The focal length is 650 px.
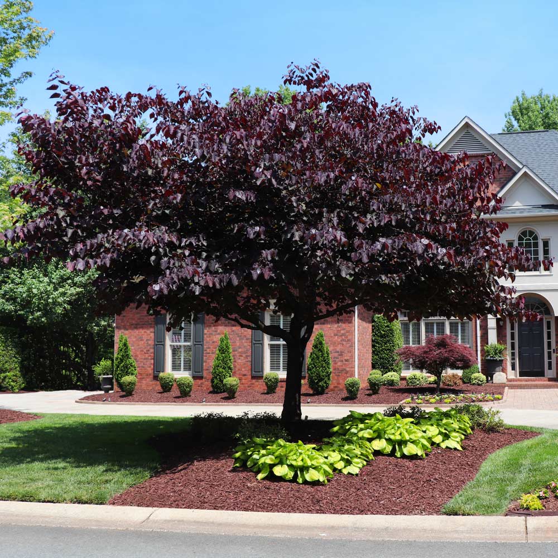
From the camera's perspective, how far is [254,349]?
850 inches

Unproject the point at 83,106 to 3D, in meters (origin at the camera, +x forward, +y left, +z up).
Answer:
(8.34, 2.50, 2.20)

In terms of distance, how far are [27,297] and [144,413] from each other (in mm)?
11365

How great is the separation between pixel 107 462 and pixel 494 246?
605 centimetres

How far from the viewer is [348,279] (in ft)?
26.5

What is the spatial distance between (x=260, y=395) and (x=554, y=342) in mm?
11532

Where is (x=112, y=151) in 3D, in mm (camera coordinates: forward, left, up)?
(8164, 2082, 1599)

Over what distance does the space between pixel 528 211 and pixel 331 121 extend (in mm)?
17232

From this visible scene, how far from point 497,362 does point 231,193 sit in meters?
18.4

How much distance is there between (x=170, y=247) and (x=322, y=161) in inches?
91.3

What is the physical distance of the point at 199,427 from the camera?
418 inches

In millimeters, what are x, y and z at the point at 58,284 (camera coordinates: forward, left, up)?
(26281, 8911, -214)

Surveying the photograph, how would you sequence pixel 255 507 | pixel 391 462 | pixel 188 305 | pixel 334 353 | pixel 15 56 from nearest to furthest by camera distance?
1. pixel 255 507
2. pixel 391 462
3. pixel 188 305
4. pixel 15 56
5. pixel 334 353

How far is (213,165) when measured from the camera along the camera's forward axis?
8.41m

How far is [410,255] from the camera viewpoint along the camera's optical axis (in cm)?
818

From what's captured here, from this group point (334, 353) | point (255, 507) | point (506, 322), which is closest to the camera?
point (255, 507)

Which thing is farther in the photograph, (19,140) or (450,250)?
(19,140)

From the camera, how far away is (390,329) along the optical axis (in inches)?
934

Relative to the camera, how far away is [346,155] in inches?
345

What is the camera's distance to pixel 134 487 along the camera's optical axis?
7629 millimetres

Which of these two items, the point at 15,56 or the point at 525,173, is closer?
the point at 15,56

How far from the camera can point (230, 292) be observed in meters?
9.14
